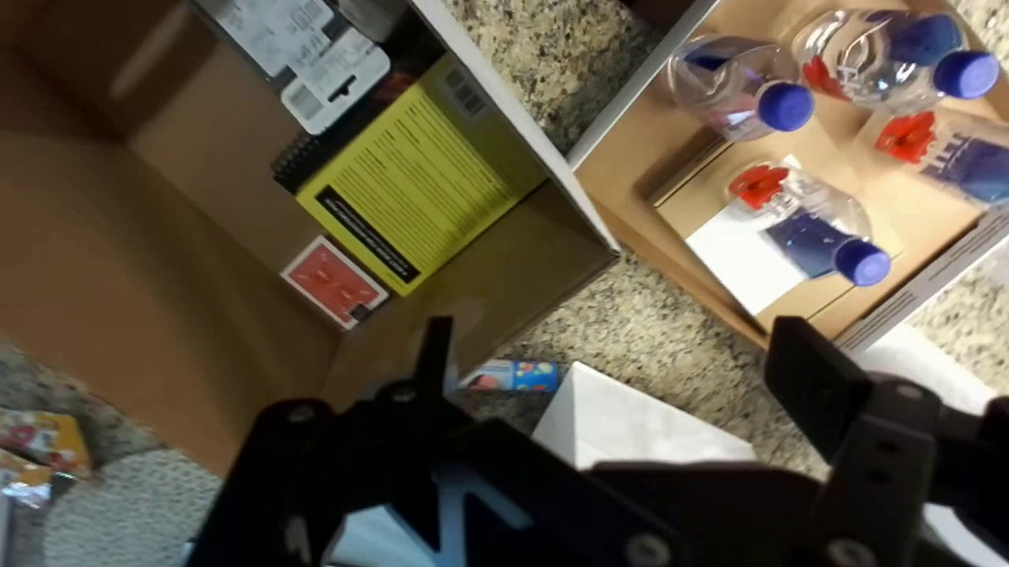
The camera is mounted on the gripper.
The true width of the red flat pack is 9 centimeters.
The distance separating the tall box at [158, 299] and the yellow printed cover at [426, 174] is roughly 24 centimeters.
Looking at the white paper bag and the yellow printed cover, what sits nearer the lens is the yellow printed cover.
